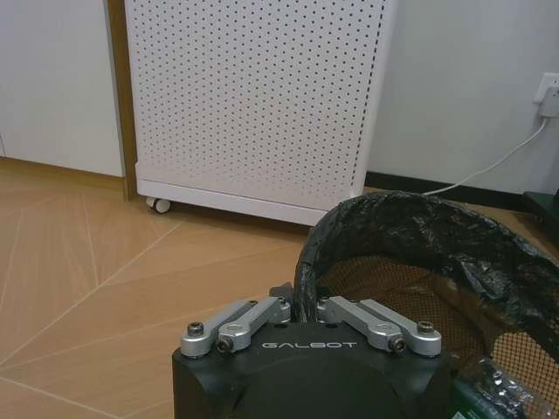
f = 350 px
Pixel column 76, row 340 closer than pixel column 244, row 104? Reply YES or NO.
YES
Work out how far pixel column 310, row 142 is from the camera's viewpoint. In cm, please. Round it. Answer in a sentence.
It's roughly 72 cm from the lens.
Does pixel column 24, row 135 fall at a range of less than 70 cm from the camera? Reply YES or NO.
NO
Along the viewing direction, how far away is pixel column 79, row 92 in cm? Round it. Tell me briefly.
84 cm, roughly.
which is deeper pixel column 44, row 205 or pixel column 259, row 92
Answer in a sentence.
Pixel column 44, row 205 is further.
